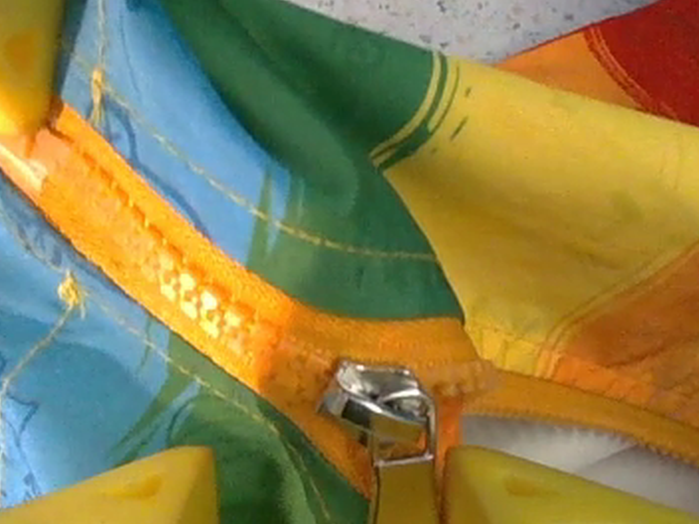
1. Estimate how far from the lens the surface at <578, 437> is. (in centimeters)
The depth is 19.0 cm.
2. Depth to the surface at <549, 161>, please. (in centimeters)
Depth: 12.2 cm.
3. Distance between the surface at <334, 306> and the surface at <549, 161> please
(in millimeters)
About 54 mm.
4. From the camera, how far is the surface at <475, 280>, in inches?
Approximately 5.8 in.
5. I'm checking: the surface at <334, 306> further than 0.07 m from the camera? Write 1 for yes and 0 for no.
1
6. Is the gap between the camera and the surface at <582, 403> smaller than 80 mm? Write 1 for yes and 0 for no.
0
